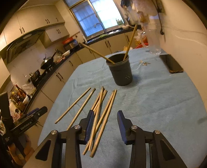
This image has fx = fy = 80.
Input: Distance of the blue cloth at (155, 103) from camera < 0.1 m?
Output: no
Input: nearer the camera? the spot at (84, 81) or the dark holder at (121, 69)
Use a full sentence.
Output: From the camera's viewpoint, the closer of the spot at (84, 81) and the dark holder at (121, 69) is the dark holder at (121, 69).
Input: farther from camera: the chopsticks at (103, 116) or the spot at (68, 45)? Use a full sentence.
Output: In this photo, of the chopsticks at (103, 116) and the spot at (68, 45), the more distant one is the spot at (68, 45).
Input: how far away is the spot at (72, 31) from the camera in this shot
Use a full sentence.
Output: The distance between the lens and the spot at (72, 31) is 1.543 m.
Input: In this picture, how far from the camera is the spot at (127, 145)? Use a full sentence.
Output: As far as I can tell, the spot at (127, 145) is 0.149 m from the camera.
Input: depth from camera for the spot at (124, 82)
Use a full sentence.
Output: From where the picture was taken, the spot at (124, 82) is about 0.275 m away.
Input: Estimate the camera's range to the spot at (114, 91). Use a full sentence.
Output: Seen from the camera, the spot at (114, 91) lies at a depth of 0.285 m.
